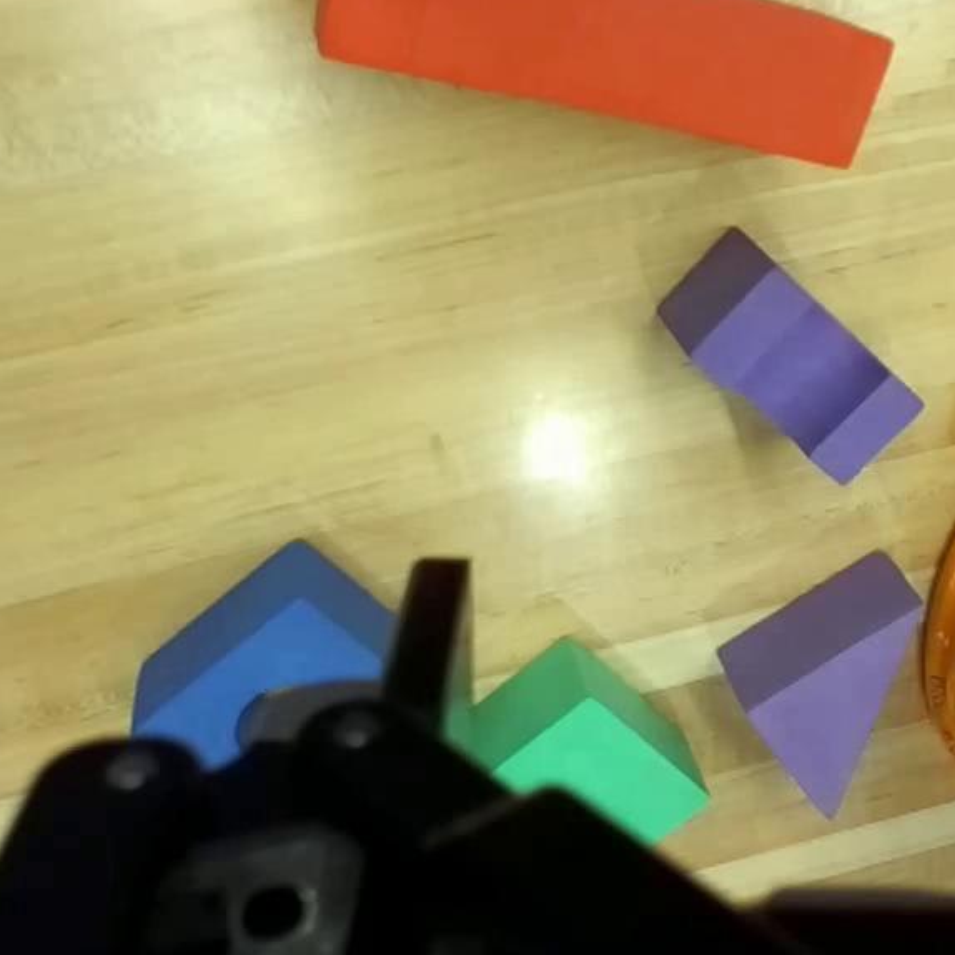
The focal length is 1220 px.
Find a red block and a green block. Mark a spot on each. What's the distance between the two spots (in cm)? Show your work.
Red block: pixel (478, 7), depth ≈ 30.1 cm
Green block: pixel (566, 731), depth ≈ 41.9 cm
Difference in the image plane ≈ 20.4 cm
Depth difference = 41.9 - 30.1 = 11.8 cm
Total distance = sqrt(difference in the image plane^2 + depth difference^2) = sqrt(20.4^2 + 11.8^2) = 23.6 cm
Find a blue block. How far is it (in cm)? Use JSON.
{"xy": [293, 631], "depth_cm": 38.0}
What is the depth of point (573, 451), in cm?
41.1
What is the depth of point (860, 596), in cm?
44.9
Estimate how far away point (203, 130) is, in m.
0.337
